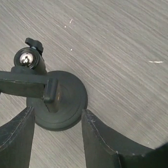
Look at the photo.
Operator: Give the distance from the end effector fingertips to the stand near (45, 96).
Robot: Approx. 0.019 m.
